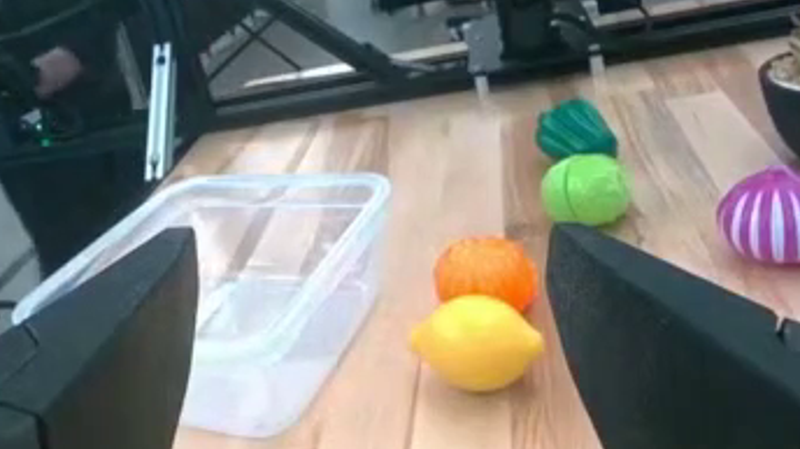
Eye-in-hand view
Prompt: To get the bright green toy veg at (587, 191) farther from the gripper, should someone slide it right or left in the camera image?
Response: right

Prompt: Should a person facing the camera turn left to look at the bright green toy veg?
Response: yes

